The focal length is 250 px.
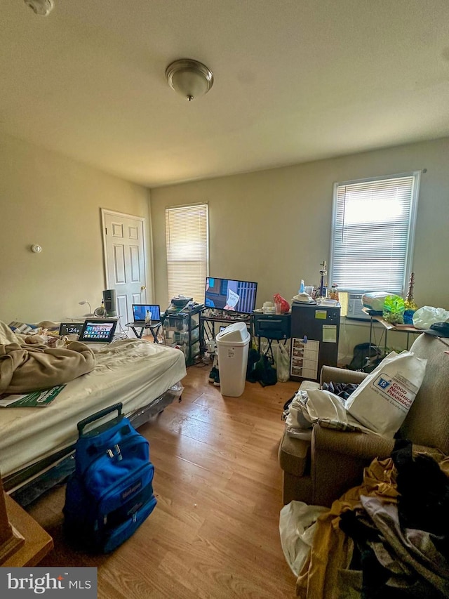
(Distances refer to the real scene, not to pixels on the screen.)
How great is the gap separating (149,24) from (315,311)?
2588 millimetres

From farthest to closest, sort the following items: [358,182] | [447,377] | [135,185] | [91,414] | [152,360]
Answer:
[135,185] > [358,182] > [152,360] > [91,414] > [447,377]

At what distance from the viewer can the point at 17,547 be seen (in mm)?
521

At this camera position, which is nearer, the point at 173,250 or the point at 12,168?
the point at 12,168

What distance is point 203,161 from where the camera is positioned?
3.31 metres

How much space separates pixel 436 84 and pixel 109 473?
3.35m

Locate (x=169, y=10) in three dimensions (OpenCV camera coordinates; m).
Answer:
(-0.30, -1.56, 1.33)

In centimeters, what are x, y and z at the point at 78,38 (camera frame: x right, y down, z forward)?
(-89, -159, 150)

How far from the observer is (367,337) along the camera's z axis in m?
3.18

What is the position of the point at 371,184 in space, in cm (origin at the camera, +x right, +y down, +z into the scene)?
(180, -141, 301)

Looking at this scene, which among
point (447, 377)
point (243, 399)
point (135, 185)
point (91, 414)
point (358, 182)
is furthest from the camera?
point (135, 185)

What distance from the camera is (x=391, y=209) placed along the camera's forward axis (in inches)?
116

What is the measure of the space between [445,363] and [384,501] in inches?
27.0

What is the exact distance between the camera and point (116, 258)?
3973 millimetres

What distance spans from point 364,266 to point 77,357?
10.7 ft

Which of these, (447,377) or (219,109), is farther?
(219,109)

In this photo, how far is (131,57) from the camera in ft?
5.32

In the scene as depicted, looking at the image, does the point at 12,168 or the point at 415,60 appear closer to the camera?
the point at 415,60

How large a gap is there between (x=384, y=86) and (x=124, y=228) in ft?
12.0

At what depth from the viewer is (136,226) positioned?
4.29 m

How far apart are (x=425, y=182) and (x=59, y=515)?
14.0 feet

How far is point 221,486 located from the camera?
5.03 feet

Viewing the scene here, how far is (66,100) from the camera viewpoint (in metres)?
2.05
